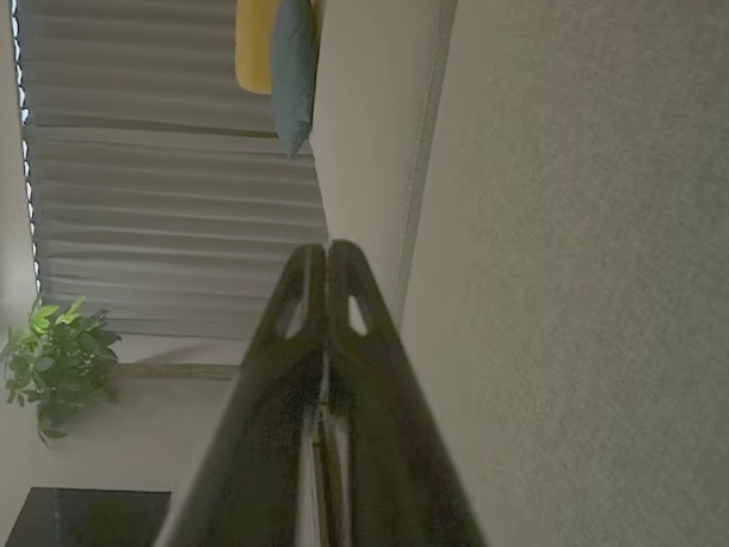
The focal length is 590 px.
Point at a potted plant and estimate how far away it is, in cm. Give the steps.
Pixel: (57, 364)
Opposite edges: (8, 401), (107, 320)
Size in pixels = sqrt((107 - 8)**2 + (401 - 320)**2) = 128 px
Actual size ~ 75.8 cm
Depth = focal length * actual size / size in pixels = 590 * 75.8 / 128 = 349.4 cm
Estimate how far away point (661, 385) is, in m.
0.174
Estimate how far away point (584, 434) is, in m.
0.208
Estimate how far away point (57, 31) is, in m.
3.615
